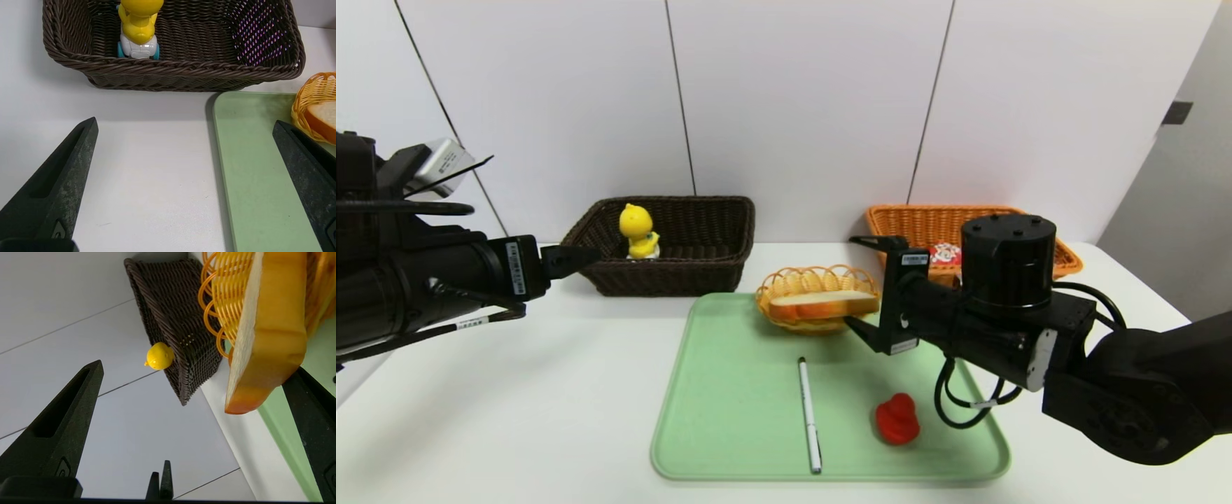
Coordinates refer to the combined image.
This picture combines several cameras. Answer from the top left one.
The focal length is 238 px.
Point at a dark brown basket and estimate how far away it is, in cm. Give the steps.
Position in the image: (189, 70)
Edge pixels: (44, 45), (303, 45)
Size in the image = 303 − 44 = 259 px
Actual size ≈ 29.4 cm
Depth = focal length × actual size ÷ size in the image = 238 × 29.4 ÷ 259 = 27.0 cm
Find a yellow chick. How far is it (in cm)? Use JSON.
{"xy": [139, 29], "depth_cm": 29.7}
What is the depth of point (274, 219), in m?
0.304
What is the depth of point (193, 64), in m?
0.250
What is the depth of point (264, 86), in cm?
38.9
